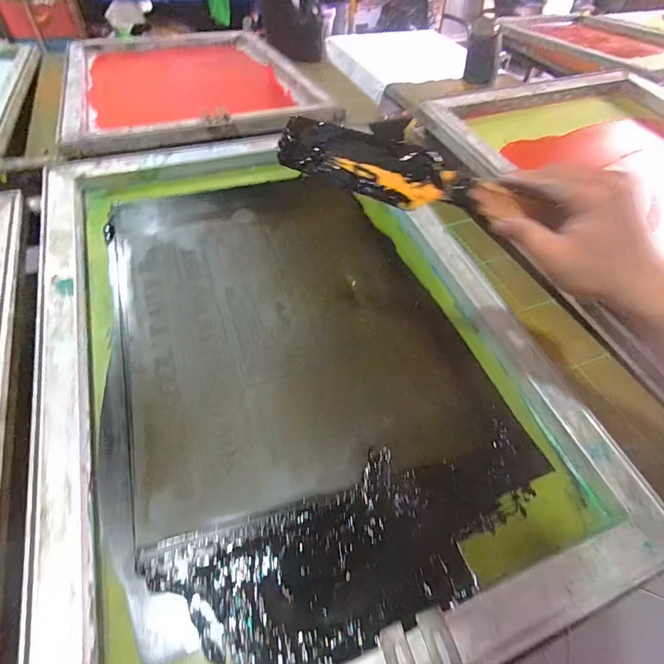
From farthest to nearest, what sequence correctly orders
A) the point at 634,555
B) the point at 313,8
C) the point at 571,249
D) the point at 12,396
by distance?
the point at 313,8, the point at 12,396, the point at 634,555, the point at 571,249

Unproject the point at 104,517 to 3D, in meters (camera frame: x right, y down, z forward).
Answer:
(-0.200, 0.163, 0.334)

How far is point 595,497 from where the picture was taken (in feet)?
1.221

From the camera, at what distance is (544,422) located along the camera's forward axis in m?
0.413

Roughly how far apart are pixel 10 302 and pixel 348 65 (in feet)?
3.946

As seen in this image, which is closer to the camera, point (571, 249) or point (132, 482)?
point (571, 249)

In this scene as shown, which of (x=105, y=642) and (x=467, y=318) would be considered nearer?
(x=105, y=642)

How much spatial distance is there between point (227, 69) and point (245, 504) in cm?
118.3

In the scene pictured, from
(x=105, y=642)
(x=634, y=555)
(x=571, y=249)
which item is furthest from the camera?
(x=634, y=555)

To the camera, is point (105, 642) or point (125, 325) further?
point (125, 325)

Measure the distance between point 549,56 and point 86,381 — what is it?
1.673 metres

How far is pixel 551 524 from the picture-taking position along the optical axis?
354mm

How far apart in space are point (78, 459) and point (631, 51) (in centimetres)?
191.6

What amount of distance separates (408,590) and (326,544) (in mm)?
76

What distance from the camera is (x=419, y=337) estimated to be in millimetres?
466

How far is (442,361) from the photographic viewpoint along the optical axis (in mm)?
450

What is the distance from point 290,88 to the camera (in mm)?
869

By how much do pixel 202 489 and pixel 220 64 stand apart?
1.164 meters

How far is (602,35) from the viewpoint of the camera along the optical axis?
146.4 cm

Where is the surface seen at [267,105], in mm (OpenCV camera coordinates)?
(-196, -689, 1151)

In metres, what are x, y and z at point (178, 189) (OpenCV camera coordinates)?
(-0.246, -0.228, 0.605)

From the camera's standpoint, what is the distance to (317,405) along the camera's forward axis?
1.356 feet

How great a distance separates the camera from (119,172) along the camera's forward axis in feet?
1.889
